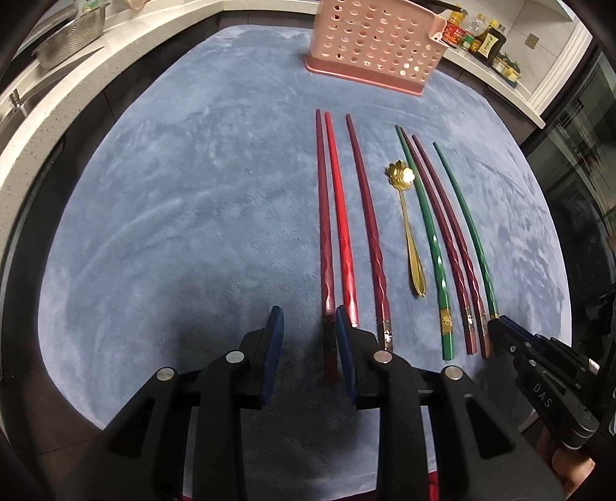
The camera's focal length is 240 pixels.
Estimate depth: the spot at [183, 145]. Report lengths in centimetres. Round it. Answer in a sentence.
From the look of it, the spot at [183, 145] is 18 cm from the camera.

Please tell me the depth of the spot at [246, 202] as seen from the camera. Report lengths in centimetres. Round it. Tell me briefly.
The camera depth at the spot at [246, 202] is 16 cm.

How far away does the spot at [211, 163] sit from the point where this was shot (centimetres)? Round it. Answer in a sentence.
From the lens, the spot at [211, 163] is about 17 cm away.

